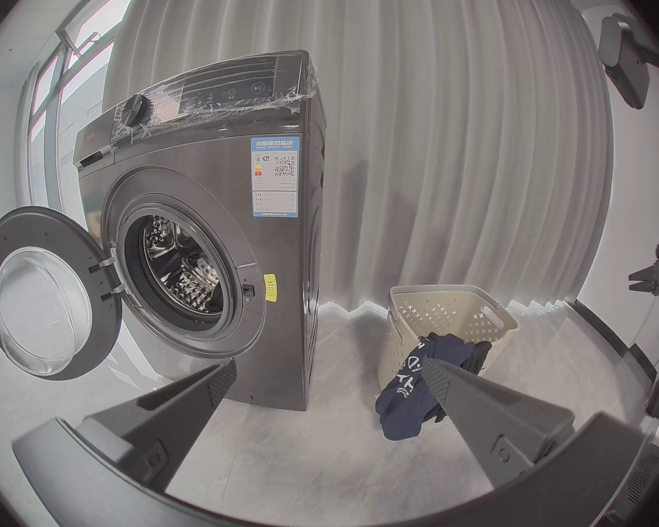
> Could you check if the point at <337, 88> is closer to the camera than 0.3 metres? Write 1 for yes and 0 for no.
0
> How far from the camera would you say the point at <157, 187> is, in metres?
Roughly 0.260 metres
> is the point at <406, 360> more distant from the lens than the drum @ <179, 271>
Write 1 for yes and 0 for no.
0
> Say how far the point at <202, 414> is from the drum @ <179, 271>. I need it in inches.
Roughly 29.8 inches
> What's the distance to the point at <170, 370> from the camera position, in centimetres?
Roughly 49.2 centimetres
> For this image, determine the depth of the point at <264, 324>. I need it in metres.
Roughly 0.357 metres
